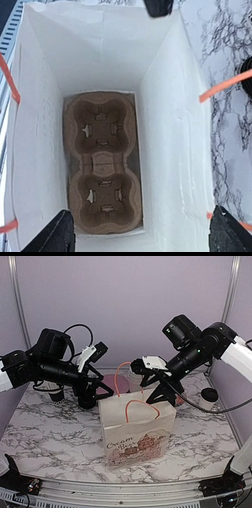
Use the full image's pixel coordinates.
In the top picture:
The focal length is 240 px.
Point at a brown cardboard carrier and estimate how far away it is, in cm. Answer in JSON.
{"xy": [101, 163], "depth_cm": 34.0}
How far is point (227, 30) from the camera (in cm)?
48.8
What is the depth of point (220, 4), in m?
0.505
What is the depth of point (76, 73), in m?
0.288
